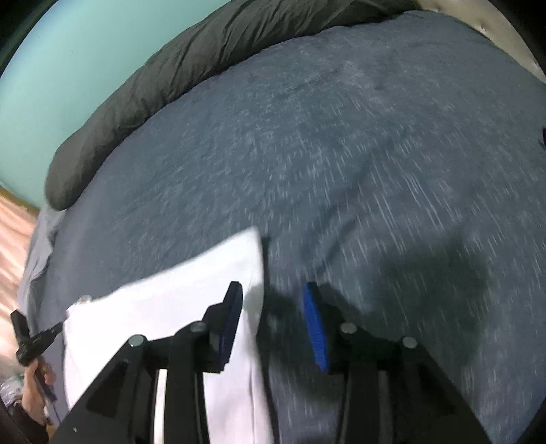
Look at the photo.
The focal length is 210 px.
Checking the spot at pixel column 204, row 204 against the spot at pixel column 108, row 265, the one with less depth is the spot at pixel column 204, row 204.
The picture puts the spot at pixel column 274, row 250 at a depth of six inches.
The spot at pixel column 115, row 241 lies at a distance from the spot at pixel column 274, row 250 of about twelve inches.
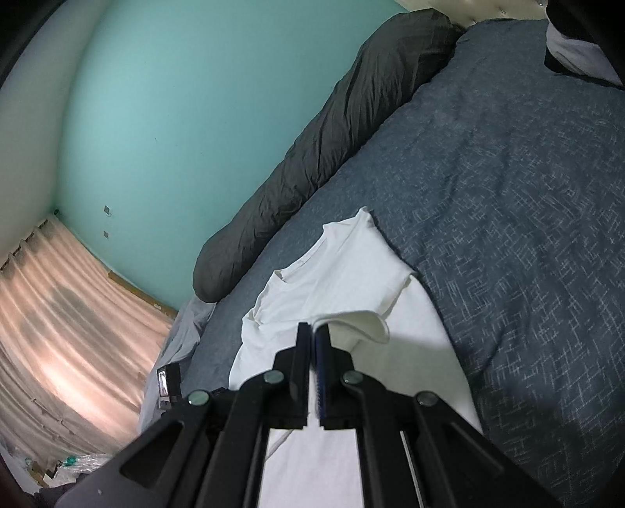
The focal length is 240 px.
Checking the spot at pixel column 125, row 157 against the spot at pixel column 313, row 426, the one with less depth is the spot at pixel column 313, row 426.
The picture puts the spot at pixel column 293, row 281 at a depth of twenty-one inches.
The spot at pixel column 313, row 426 lies at a distance from the spot at pixel column 352, row 179 of about twenty-four inches.
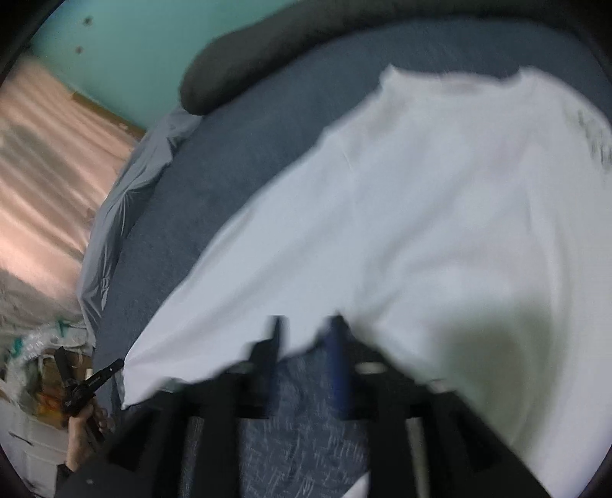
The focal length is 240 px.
Checking the spot at pixel column 433, row 133 against the spot at pixel column 204, row 236, the one with less depth is the spot at pixel column 433, row 133.
The picture puts the spot at pixel column 295, row 449 at a depth of five inches.
The spot at pixel column 433, row 133 lies at a distance from the spot at pixel column 296, row 194 of about six inches.
